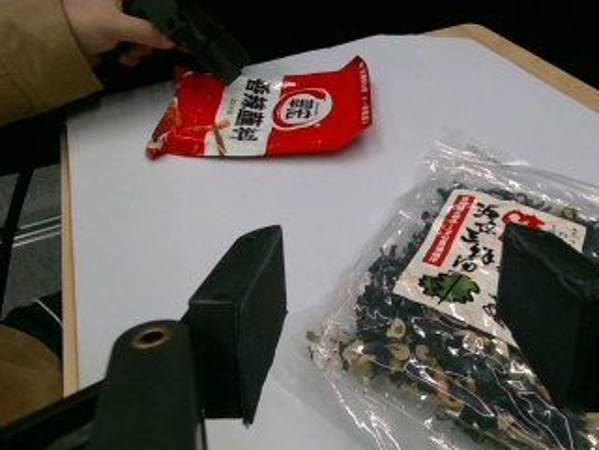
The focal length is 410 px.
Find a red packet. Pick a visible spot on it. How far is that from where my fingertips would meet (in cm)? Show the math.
Where the fingertips would meet: at (391, 249), depth ≈ 11.2 cm
Red packet: at (302, 113), depth ≈ 41.4 cm
Ahead = object depth - fingertip depth = 41.4 - 11.2 = 30.2 cm
Right of the fingertips ≈ -6.6 cm
Down from the fingertips ≈ -12.0 cm
Straight-line distance = √(ahead² + right² + down²) = √(30.2² + (-6.6)² + (-12.0)²) = 33.2 cm
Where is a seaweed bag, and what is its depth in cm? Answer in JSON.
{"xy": [422, 360], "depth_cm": 22.3}
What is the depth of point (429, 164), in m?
0.371
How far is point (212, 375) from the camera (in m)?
0.070
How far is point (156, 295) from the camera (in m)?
0.281
